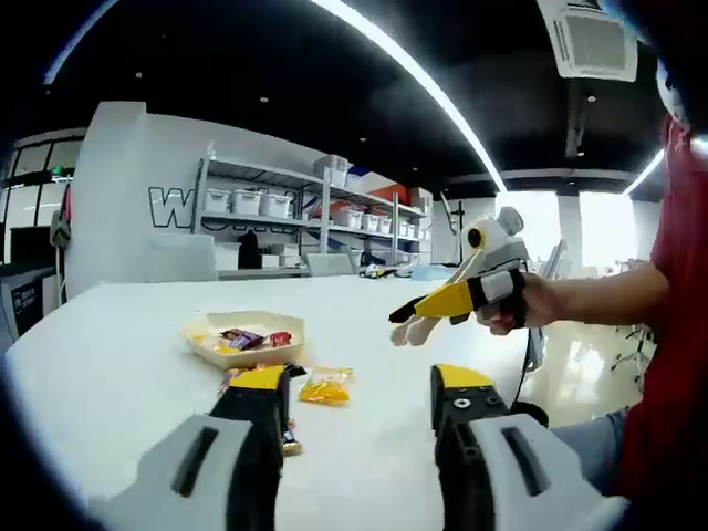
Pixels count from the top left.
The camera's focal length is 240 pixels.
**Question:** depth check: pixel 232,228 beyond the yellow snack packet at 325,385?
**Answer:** Yes

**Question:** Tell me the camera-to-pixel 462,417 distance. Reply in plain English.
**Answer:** From where the picture was taken, pixel 462,417 is about 6.2 centimeters away.

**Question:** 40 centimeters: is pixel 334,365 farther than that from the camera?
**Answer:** No

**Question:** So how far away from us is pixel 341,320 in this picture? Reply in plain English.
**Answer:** The depth of pixel 341,320 is 53.0 centimeters.

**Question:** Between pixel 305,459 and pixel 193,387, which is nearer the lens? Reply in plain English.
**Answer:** Comparing pixel 193,387 with pixel 305,459, the nearer to the camera is pixel 305,459.

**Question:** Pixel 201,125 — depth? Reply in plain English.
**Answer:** The z-distance from the camera to pixel 201,125 is 204.1 centimeters.

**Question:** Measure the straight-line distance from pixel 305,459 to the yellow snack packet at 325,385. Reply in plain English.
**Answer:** Going straight from pixel 305,459 to the yellow snack packet at 325,385 covers 9.6 centimeters.

